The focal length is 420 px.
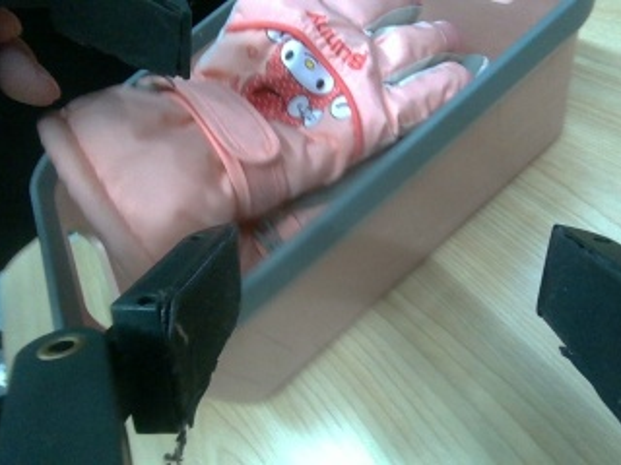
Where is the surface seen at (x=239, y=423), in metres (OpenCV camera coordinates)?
(-0.036, 0.098, 0.220)

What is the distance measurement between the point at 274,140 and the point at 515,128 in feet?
0.363

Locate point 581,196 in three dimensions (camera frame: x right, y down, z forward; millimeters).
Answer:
(135, -18, 198)

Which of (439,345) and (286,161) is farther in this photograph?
(439,345)

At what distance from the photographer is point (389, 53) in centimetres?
18.7

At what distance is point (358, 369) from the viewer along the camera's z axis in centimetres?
20.6

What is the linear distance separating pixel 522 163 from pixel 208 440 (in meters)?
0.219

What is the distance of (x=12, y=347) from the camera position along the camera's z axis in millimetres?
327

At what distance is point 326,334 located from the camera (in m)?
0.209

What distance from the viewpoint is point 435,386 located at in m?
0.185

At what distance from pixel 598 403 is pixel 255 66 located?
195mm

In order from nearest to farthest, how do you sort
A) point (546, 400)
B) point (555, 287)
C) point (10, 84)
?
point (555, 287)
point (10, 84)
point (546, 400)

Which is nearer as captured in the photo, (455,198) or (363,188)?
(363,188)

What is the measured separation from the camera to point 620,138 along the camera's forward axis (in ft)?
0.669

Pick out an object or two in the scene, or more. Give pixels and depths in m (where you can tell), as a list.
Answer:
- box [424, 221]: 0.192 m
- glove [259, 117]

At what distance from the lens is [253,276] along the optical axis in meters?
0.147

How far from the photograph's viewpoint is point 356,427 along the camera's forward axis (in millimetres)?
193

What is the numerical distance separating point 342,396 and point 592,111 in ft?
0.668
